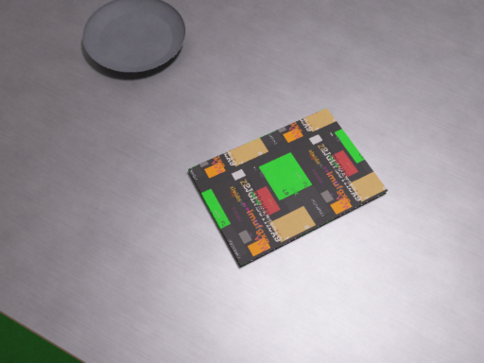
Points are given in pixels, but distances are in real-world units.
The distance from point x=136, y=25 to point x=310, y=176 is 41.5 centimeters.
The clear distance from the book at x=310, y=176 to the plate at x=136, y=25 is 19.1 centimeters.
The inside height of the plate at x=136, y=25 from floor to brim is 1.6 centimeters.
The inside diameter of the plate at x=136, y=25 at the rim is 17.3 centimeters.
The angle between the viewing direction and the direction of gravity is 28°.
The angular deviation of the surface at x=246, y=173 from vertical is 90°.
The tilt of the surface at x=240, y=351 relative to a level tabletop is 0°.
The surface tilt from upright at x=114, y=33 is 90°.
